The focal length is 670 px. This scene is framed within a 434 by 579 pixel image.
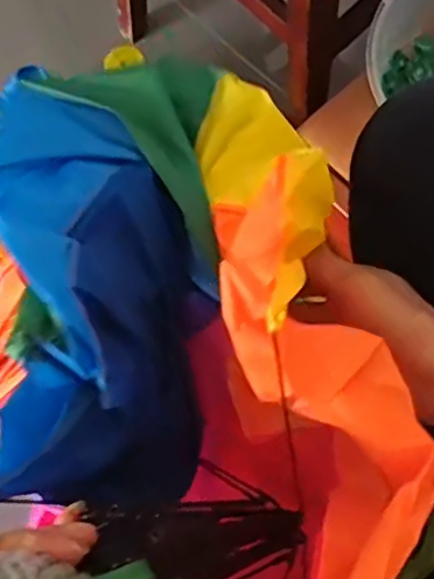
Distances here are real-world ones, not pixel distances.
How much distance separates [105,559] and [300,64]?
1.805 feet

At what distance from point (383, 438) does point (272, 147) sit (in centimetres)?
20.9

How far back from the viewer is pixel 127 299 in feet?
1.312

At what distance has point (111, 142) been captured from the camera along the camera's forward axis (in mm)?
454

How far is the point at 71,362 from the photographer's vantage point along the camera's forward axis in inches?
14.95

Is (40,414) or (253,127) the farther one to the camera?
(253,127)

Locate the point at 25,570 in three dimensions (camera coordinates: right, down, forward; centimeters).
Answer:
(-7.5, 11.1, 26.4)

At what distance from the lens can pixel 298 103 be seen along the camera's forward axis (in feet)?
2.534

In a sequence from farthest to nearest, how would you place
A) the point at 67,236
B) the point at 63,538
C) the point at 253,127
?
the point at 253,127 → the point at 67,236 → the point at 63,538

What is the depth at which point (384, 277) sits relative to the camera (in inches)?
16.01

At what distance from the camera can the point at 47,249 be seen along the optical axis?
1.299 feet

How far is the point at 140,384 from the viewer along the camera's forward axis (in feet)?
1.354

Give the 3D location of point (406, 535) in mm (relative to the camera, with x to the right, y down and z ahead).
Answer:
(85, 110, 284)

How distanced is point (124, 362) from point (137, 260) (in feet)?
0.210

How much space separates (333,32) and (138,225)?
0.368m

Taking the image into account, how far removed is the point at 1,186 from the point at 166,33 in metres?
0.876

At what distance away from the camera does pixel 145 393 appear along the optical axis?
417mm

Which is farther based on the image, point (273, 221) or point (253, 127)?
point (253, 127)

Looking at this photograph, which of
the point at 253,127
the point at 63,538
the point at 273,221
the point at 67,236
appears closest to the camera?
the point at 63,538

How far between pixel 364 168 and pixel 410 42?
0.269m

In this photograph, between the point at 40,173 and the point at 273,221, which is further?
the point at 40,173

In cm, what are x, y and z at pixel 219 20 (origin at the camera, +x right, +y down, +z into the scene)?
(0.8, -39.9, 103.2)

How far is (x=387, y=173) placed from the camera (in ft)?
1.559
